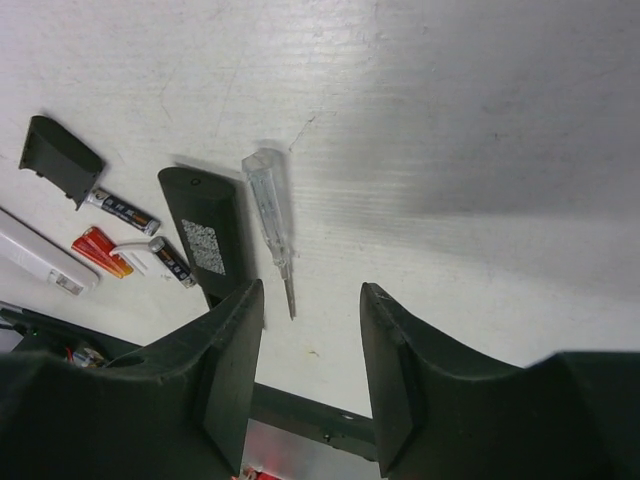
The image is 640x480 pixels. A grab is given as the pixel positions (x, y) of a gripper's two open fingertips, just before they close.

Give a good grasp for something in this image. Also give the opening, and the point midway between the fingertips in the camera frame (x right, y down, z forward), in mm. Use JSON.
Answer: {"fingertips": [[168, 222], [270, 248]], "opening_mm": 65, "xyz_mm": [-55, -2, 215]}

